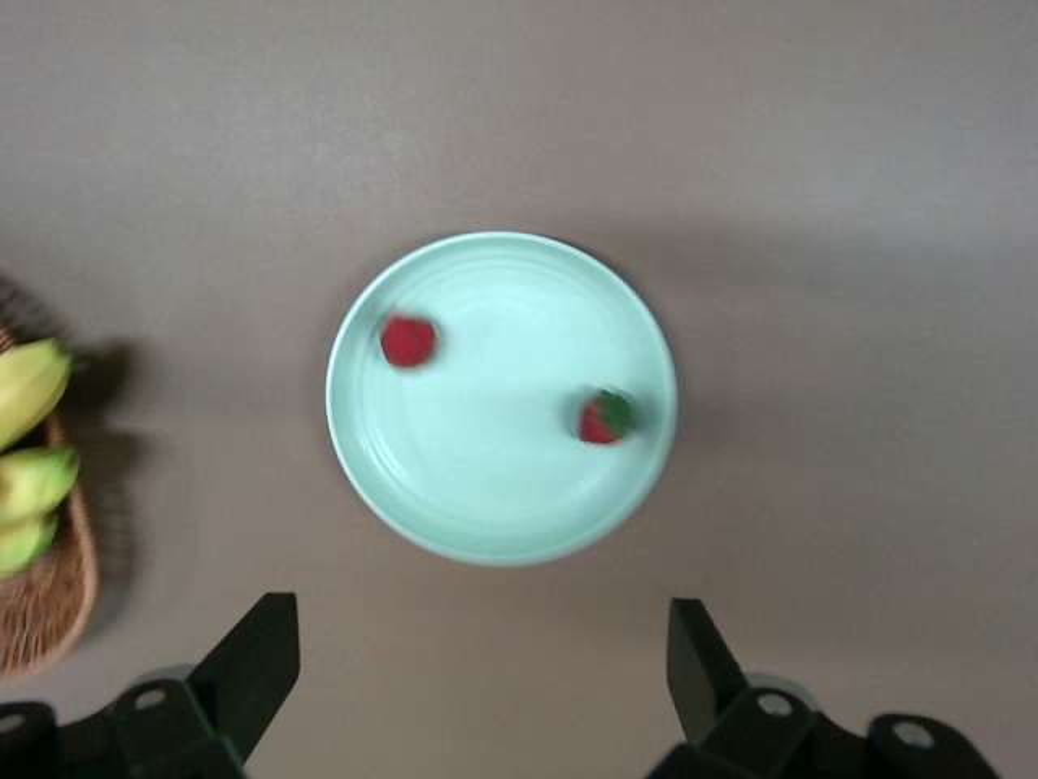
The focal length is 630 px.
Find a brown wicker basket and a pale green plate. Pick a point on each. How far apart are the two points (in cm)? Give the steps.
Brown wicker basket: at (51, 585), depth ≈ 41.0 cm
Pale green plate: at (487, 481), depth ≈ 39.0 cm
Offset in the image plane ≈ 29.7 cm
Depth offset = 41.0 - 39.0 = 2.0 cm
Straight-line distance = sqrt(offset in the image plane^2 + depth offset^2) = sqrt(29.7^2 + 2.0^2) = 29.8 cm
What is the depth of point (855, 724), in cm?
45.3
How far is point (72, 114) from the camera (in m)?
0.335
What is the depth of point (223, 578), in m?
0.421
